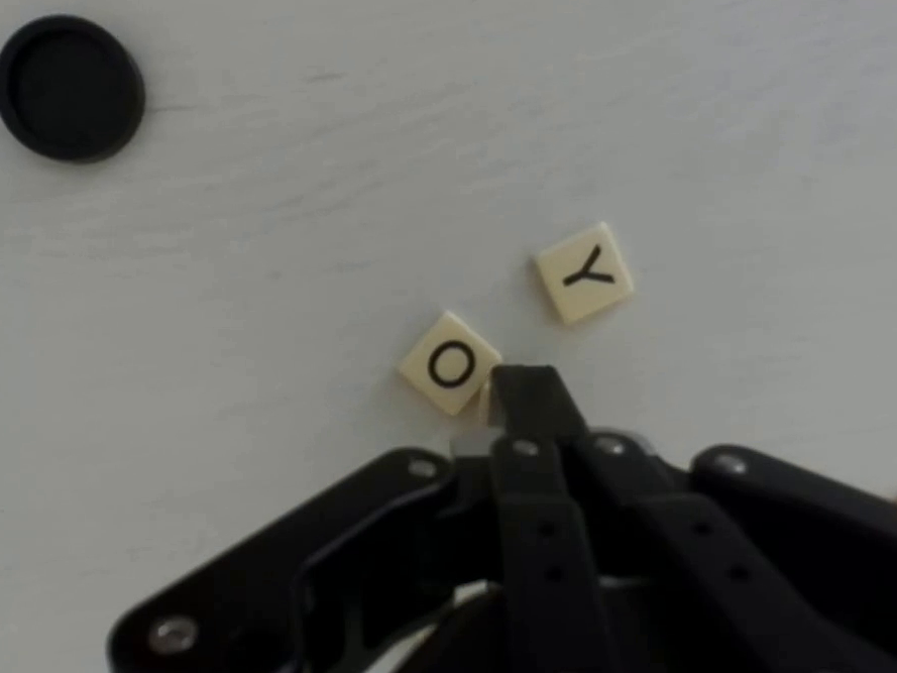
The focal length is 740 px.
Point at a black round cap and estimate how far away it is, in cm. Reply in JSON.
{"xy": [70, 87], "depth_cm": 16.8}
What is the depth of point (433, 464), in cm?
12.0
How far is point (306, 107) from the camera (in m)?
0.174
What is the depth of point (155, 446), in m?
0.181
